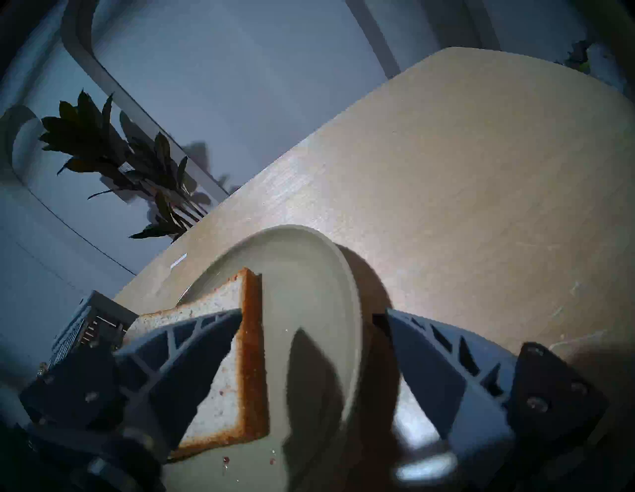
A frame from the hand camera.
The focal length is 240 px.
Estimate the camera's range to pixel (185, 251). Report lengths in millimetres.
about 388 mm
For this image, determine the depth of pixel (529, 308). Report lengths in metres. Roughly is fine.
about 0.09 m
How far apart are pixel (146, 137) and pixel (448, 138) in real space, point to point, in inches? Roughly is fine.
about 65 in
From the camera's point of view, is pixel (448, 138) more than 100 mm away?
yes
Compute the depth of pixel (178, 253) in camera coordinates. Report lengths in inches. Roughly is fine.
about 16 in
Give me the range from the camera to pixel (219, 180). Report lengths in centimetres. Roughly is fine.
about 171 cm
